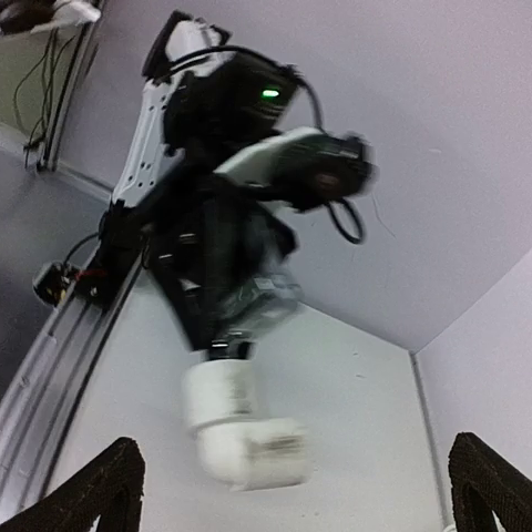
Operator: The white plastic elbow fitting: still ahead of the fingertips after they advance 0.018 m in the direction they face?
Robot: Yes
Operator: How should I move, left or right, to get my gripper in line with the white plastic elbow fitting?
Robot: The lateral correction needed for the white plastic elbow fitting is to the left.
